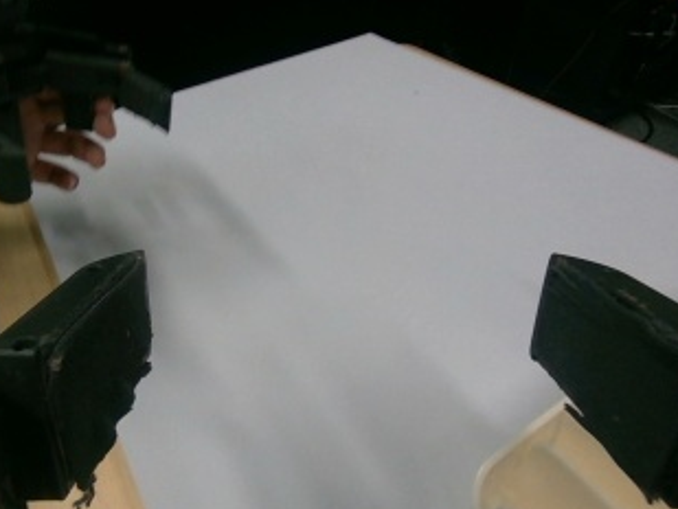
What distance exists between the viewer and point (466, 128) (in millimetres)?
492

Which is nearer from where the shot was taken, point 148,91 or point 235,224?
point 148,91

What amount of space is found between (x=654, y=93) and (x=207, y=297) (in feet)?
6.325

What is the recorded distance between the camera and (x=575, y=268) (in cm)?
8.7

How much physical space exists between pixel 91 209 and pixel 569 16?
1403mm

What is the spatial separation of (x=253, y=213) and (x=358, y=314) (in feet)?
0.451

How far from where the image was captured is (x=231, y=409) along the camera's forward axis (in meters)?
0.268

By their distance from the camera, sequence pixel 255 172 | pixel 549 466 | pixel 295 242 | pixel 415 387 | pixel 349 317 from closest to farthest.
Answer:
pixel 549 466, pixel 415 387, pixel 349 317, pixel 295 242, pixel 255 172

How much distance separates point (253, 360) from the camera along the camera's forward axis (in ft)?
0.958

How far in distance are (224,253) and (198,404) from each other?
0.420 feet

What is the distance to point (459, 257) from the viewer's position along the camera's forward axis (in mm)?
358

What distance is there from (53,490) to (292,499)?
19.6cm

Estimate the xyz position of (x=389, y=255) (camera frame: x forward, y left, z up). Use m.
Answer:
(0.360, -0.037, -0.001)

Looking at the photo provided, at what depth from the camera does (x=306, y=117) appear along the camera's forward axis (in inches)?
20.36

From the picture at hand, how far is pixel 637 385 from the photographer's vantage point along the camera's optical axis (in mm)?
73

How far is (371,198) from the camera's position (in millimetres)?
411

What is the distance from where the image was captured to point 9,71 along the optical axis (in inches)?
9.66

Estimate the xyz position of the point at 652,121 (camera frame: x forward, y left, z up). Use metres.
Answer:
(1.721, -1.058, 0.450)

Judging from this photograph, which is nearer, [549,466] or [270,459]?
[549,466]

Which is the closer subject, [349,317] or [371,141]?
[349,317]

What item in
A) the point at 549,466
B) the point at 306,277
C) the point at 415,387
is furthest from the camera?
the point at 306,277

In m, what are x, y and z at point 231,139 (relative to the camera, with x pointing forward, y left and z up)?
(0.485, 0.112, 0.119)

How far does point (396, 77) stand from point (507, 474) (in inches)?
19.09
